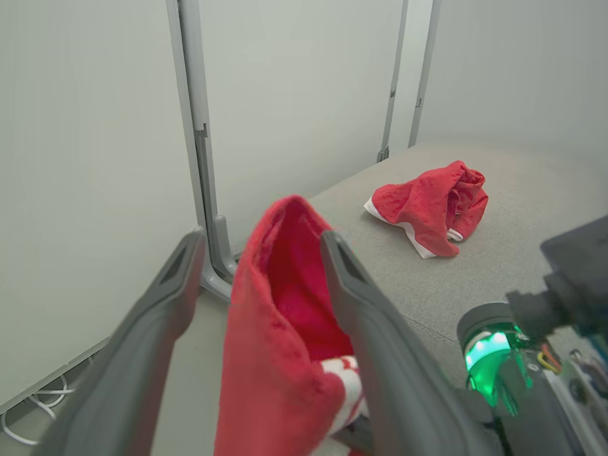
How far is the spot at x=389, y=129 from where the picture was taken? approx. 63.0 in
What's the z-distance of the spot at x=52, y=284 from the camera? approx. 21.4 in
Tell me how far into the scene the spot at x=340, y=45 sits, measured from the camera. approx. 41.5 in
Verify: the spot at x=189, y=72 has smaller depth from the camera than the spot at x=261, y=144. yes
